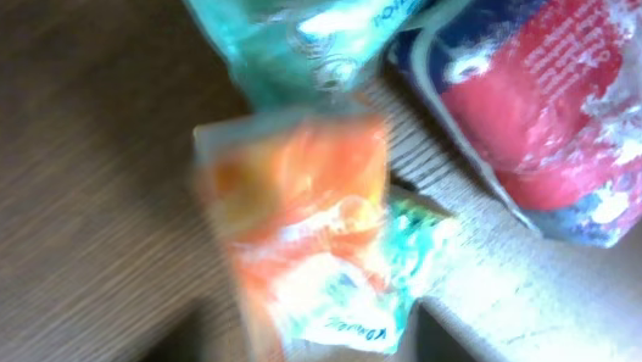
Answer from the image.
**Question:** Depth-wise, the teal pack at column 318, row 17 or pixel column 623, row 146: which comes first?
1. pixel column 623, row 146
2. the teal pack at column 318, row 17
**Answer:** 2.

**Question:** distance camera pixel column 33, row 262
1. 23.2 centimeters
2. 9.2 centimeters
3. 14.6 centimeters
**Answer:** 3.

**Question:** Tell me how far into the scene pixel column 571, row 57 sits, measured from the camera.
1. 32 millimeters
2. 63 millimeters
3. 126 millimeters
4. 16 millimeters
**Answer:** 3.

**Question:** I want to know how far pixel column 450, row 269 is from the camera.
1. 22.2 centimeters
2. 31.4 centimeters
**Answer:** 1.

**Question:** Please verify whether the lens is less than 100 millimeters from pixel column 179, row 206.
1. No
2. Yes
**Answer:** 1.

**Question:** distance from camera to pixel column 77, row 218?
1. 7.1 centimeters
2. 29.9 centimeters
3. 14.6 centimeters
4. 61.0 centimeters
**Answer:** 3.

